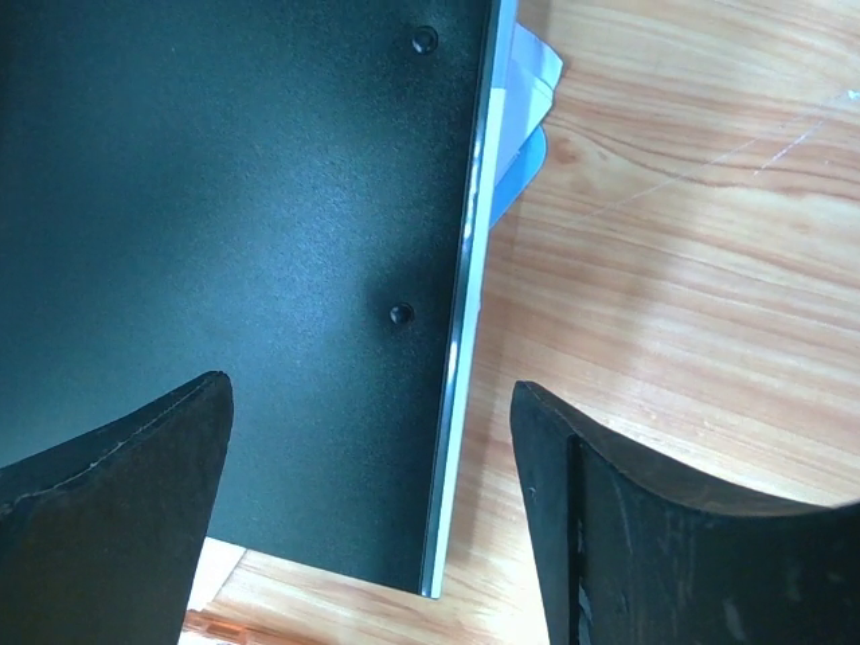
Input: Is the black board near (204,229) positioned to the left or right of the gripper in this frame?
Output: left
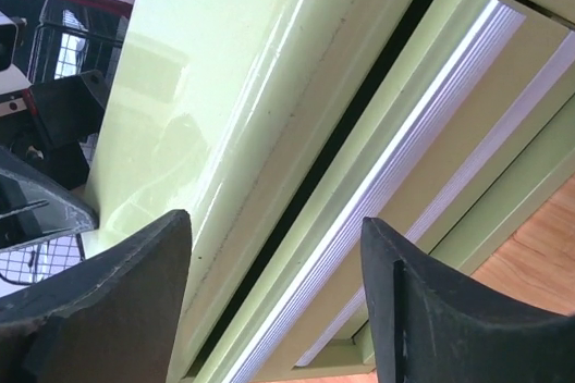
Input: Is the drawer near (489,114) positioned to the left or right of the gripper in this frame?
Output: right
